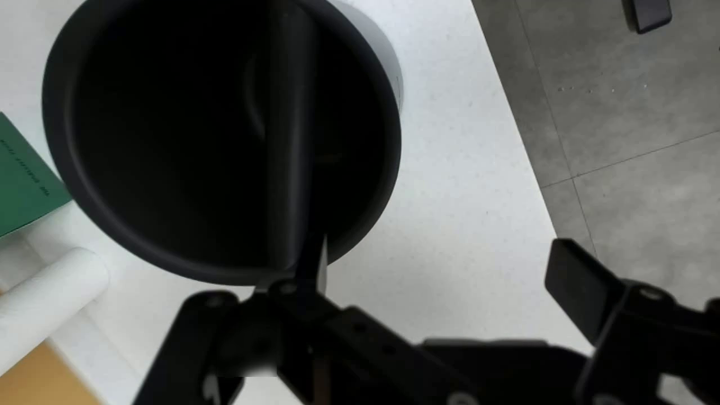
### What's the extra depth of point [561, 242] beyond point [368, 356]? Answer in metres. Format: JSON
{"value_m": 0.070}

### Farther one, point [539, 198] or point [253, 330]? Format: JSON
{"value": "point [539, 198]"}

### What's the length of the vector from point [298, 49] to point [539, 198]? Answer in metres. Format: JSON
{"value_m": 0.260}

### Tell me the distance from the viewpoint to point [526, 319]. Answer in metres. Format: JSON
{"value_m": 0.421}

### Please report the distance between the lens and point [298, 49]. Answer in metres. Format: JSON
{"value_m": 0.197}

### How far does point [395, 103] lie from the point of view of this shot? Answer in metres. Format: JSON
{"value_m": 0.212}

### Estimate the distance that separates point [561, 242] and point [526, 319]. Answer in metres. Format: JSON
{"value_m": 0.302}

